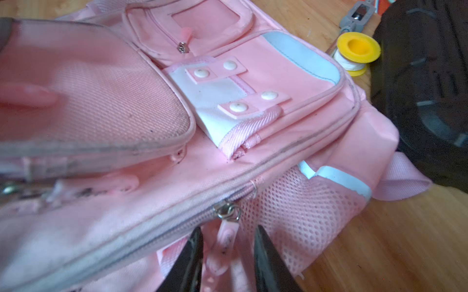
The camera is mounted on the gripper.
The end-effector-frame vertical offset from the gripper line to the bag at (x=253, y=141) comes out to 4 cm up.
To center on the bag at (x=253, y=141), the arm must translate right.
